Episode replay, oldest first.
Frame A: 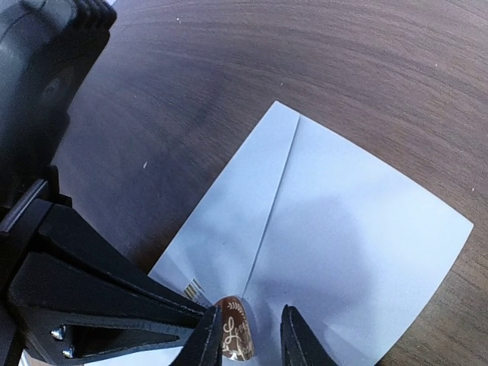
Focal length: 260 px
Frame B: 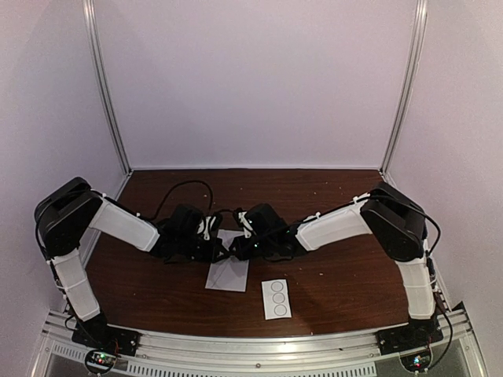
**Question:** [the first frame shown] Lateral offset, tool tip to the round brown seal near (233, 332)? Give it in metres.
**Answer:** 0.008 metres left

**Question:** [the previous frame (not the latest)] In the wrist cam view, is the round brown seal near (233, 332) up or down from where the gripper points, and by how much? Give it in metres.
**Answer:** 0.009 metres down

